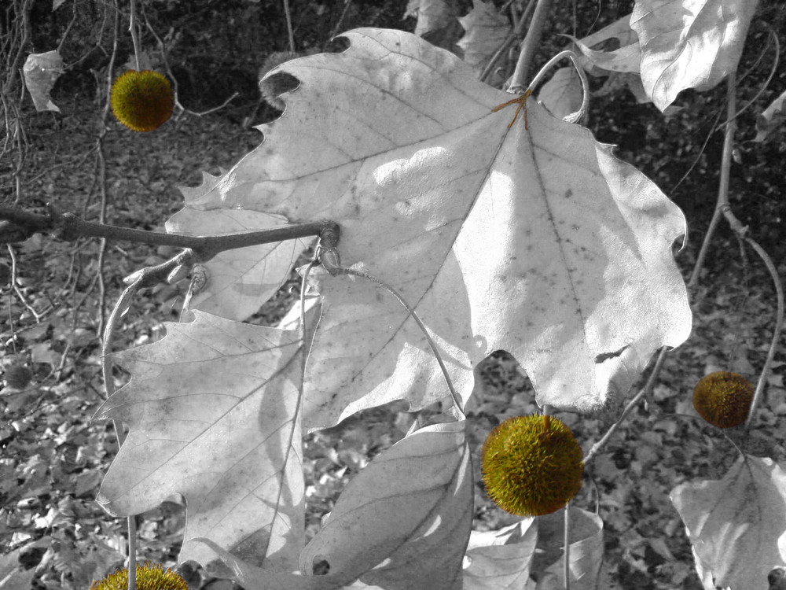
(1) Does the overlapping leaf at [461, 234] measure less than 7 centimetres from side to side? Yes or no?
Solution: no
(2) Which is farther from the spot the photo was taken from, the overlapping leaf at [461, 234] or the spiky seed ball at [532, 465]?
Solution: That's the spiky seed ball.
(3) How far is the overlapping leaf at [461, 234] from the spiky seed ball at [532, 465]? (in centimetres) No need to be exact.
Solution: approx 9 centimetres
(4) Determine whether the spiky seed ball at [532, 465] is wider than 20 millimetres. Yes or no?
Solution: yes
